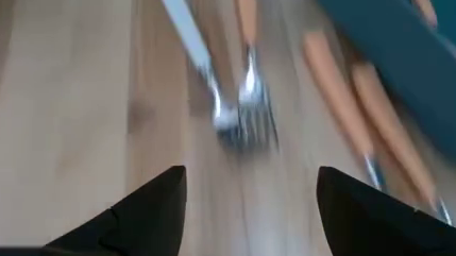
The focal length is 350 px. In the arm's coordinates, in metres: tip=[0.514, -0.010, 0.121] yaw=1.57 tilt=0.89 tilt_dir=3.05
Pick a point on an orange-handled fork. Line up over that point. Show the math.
Orange-handled fork: pixel (246, 16)
Where the gripper would land: (215, 247)
Offset right in the image ≈ 0.023 m
Offset up in the image ≈ 0.182 m
Image right, in the arm's axes = (cos(yaw), sin(yaw)) = (cos(1.57), sin(1.57)) = (0.001, 1.000)
Image up, in the arm's axes = (-sin(yaw), cos(yaw)) = (-1.000, 0.001)
Move = offset right × image right + offset up × image up = 0.023 × (0.001, 1.000) + 0.182 × (-1.000, 0.001) = (-0.182, 0.023) m
New position = tip + move = (0.514, -0.010) + (-0.182, 0.023) = (0.332, 0.013) m
Length of the move = √((-0.182)² + 0.023²) = 0.183 m
Lined up already (within 0.02 m)? 0.183 ≥ 0.02, so no
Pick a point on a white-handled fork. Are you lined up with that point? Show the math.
White-handled fork: pixel (199, 55)
Where the gripper would land: (215, 247)
Offset right in the image ≈ -0.015 m
Offset up in the image ≈ 0.137 m
Image right, in the arm's axes = (cos(yaw), sin(yaw)) = (cos(1.57), sin(1.57)) = (0.001, 1.000)
Image up, in the arm's axes = (-sin(yaw), cos(yaw)) = (-1.000, 0.001)
Move = offset right × image right + offset up × image up = -0.015 × (0.001, 1.000) + 0.137 × (-1.000, 0.001) = (-0.137, -0.015) m
New position = tip + move = (0.514, -0.010) + (-0.137, -0.015) = (0.377, -0.025) m
Length of the move = √((-0.137)² + (-0.015)²) = 0.138 m
Lined up (within 0.02 m)? 0.138 ≥ 0.02, so no
